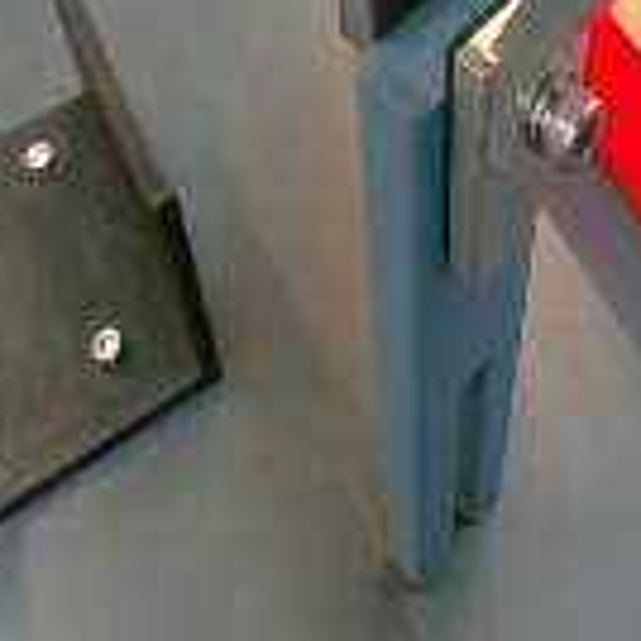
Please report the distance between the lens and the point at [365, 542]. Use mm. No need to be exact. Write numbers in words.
Two hundred forty-five millimetres.
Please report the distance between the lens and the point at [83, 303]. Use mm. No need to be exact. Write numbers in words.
Two hundred eighty-one millimetres.
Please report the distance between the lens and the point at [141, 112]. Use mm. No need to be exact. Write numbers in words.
Three hundred thirty millimetres.
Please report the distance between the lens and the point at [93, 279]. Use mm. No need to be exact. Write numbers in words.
Two hundred eighty-five millimetres.
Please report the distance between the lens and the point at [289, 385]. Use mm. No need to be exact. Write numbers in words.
Two hundred seventy millimetres.
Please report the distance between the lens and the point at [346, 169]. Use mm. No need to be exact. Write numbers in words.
Three hundred ten millimetres.
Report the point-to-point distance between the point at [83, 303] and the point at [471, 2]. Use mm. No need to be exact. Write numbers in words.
One hundred eighty-four millimetres.
